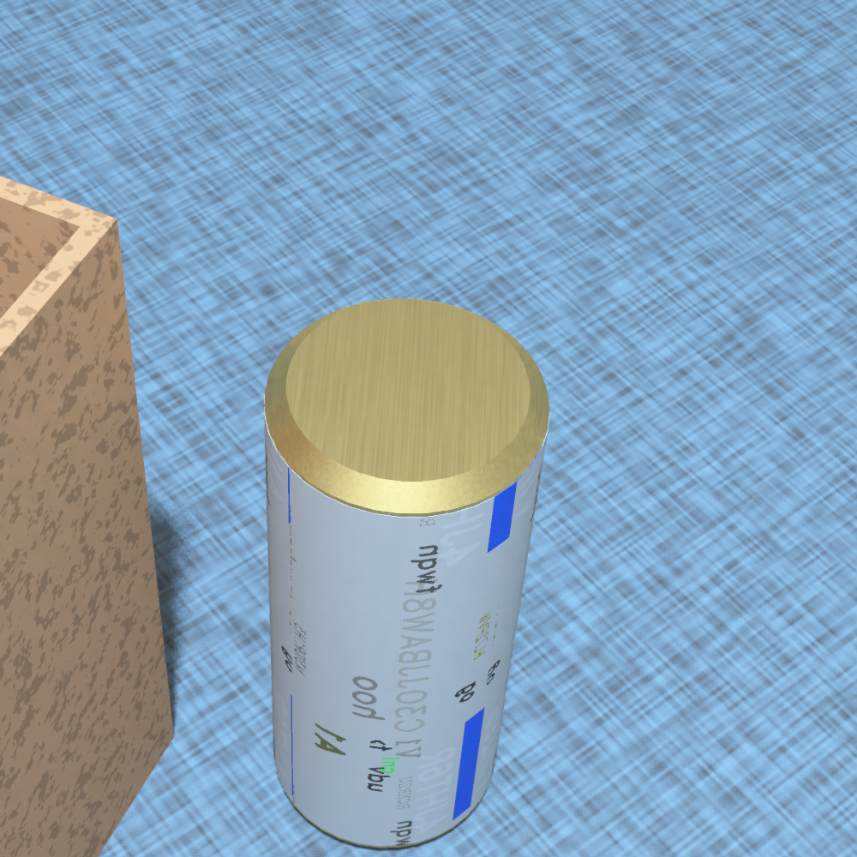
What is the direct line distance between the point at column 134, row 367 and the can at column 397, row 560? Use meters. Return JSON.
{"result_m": 0.202}
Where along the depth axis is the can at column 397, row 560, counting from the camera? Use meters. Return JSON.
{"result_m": 0.325}
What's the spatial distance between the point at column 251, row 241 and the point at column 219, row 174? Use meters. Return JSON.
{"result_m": 0.032}
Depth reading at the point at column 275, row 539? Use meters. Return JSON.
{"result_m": 0.347}
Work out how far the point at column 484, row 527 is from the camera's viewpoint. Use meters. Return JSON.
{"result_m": 0.325}
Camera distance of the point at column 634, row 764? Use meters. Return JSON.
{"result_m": 0.433}
